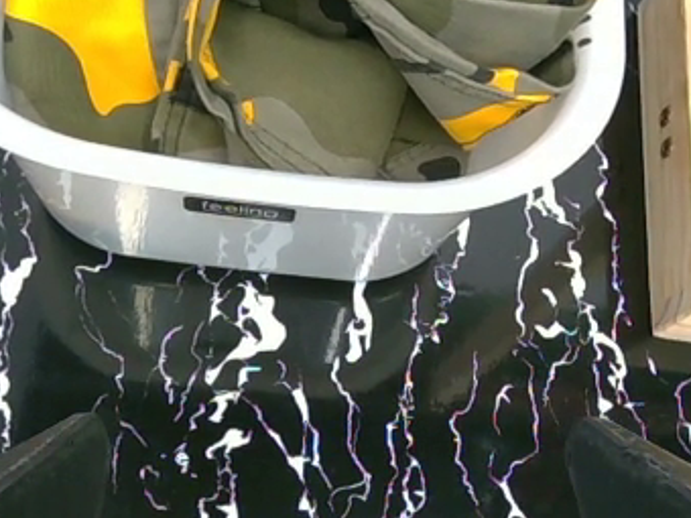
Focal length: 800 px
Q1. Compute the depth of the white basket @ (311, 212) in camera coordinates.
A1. Approximately 31.9cm.

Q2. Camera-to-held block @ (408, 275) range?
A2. I can't spot any held block.

